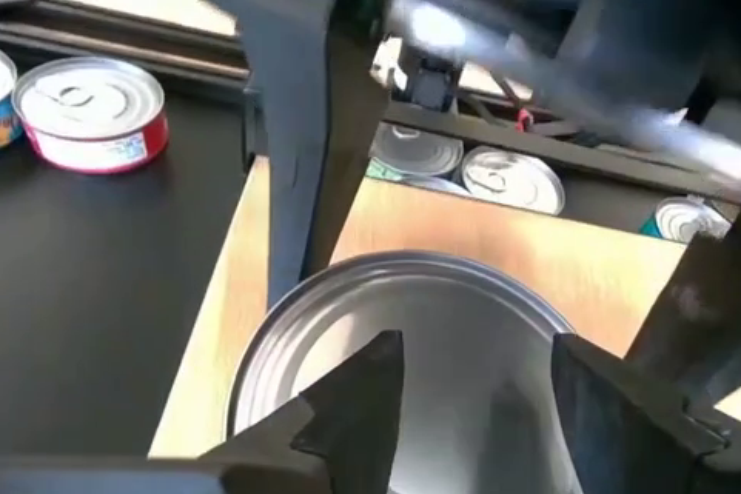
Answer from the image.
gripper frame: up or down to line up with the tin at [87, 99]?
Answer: up
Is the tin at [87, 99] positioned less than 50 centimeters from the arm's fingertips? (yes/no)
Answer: yes
